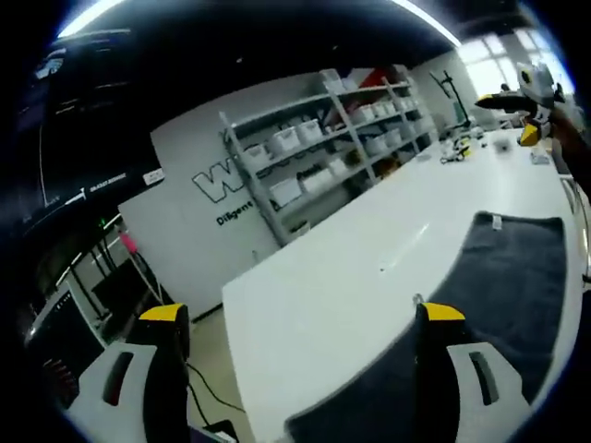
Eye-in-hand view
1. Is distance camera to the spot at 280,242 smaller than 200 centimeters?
no
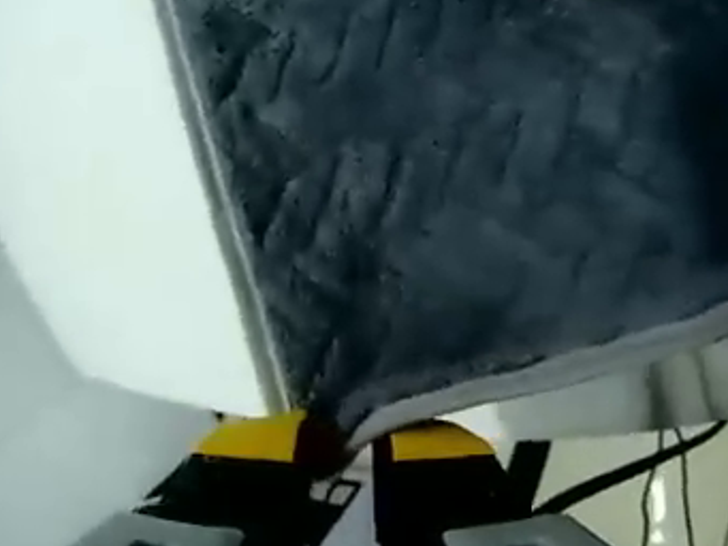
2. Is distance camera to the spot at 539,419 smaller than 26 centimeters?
yes
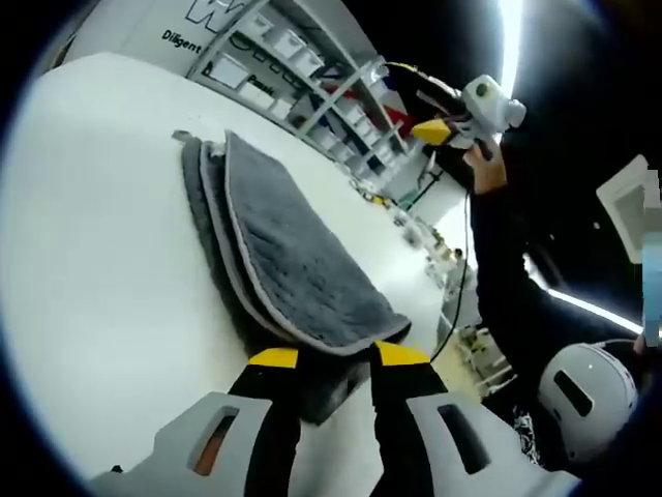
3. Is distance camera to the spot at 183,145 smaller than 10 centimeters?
no
